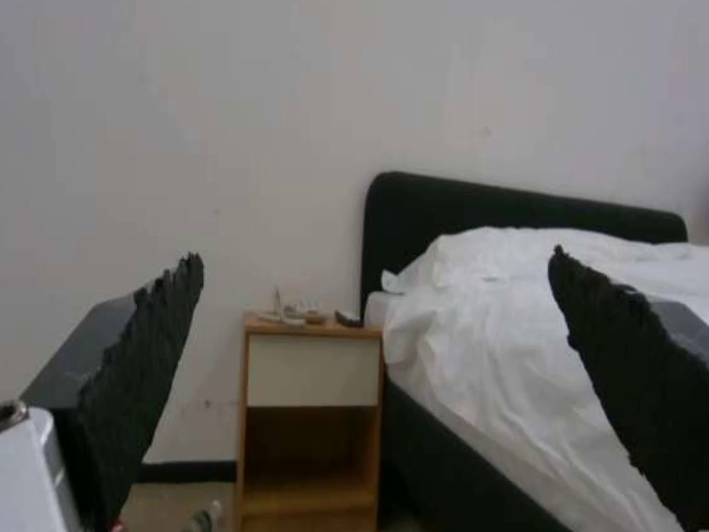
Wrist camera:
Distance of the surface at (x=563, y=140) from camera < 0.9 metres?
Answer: No
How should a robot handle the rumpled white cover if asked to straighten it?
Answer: Pinch an edge and pull gently.
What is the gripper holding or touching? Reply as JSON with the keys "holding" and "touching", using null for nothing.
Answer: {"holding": null, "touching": null}
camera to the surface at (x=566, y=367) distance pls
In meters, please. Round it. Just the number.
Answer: 0.6
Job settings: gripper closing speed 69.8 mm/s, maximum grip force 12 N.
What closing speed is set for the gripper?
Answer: 69.8 mm/s
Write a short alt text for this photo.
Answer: A robot gripper's open jaws face a bedroom corner with furniture against a plain wall.
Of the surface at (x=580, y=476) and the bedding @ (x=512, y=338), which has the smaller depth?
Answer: surface at (x=580, y=476)
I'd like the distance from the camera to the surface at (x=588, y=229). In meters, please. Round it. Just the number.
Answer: 1.7
